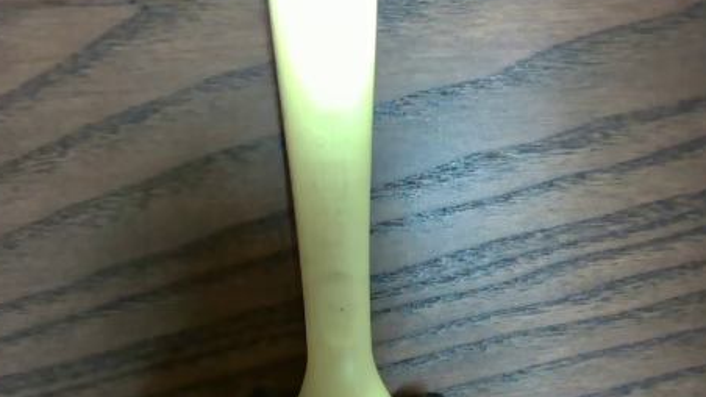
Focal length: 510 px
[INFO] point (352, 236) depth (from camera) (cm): 9
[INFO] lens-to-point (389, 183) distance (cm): 10
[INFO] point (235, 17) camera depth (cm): 10
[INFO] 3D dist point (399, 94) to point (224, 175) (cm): 4
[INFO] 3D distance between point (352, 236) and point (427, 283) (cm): 2
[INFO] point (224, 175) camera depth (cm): 10
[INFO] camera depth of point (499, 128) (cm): 10
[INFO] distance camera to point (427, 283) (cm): 10
